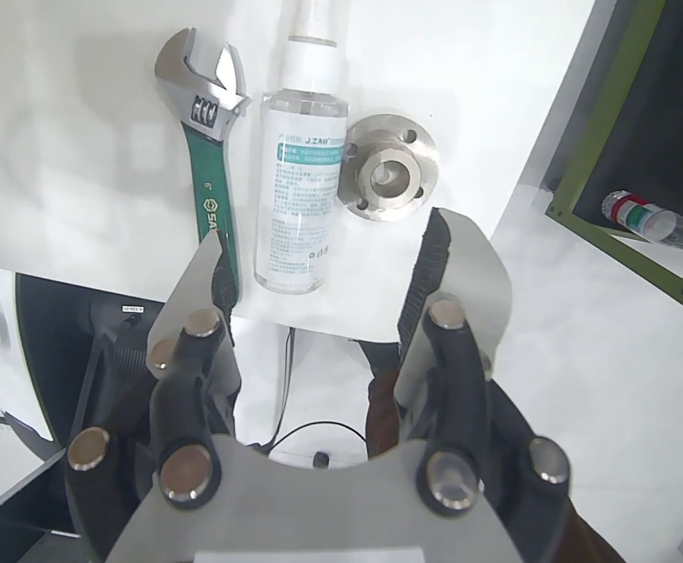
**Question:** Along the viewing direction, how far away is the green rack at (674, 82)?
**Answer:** roughly 59.2 cm

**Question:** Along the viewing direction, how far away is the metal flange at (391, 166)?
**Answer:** roughly 16.6 cm

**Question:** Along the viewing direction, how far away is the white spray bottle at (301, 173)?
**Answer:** roughly 14.7 cm

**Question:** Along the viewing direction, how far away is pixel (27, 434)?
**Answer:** roughly 70.5 cm

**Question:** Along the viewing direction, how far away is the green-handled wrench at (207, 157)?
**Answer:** roughly 17.1 cm

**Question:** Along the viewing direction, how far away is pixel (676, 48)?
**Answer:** roughly 56.0 cm

